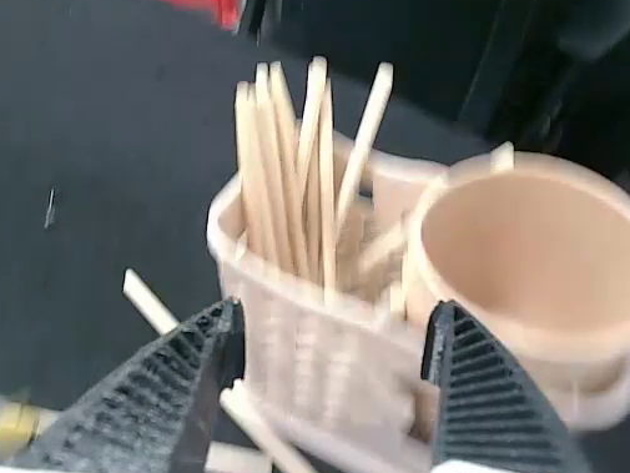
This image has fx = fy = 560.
**Would you say the paper cup seen at (x=540, y=260) or the spot at pixel (x=105, y=25) is farther from the camera?**
The spot at pixel (x=105, y=25)

**Would you say the spot at pixel (x=367, y=436) or the spot at pixel (x=404, y=41) is farther from the camera?**
The spot at pixel (x=404, y=41)

**Would you say the spot at pixel (x=66, y=275) or the spot at pixel (x=1, y=26) is farther from the camera?**
The spot at pixel (x=1, y=26)

**Q: distance between the paper cup seen at (x=540, y=260) and the spot at pixel (x=422, y=159)? A rough figure will do. Don't use digits.**
Two hundred twenty-seven millimetres

**Estimate the distance between the camera and the spot at pixel (x=353, y=117). A rough figure will do. Don't use digits.**
Four hundred seventy-six millimetres

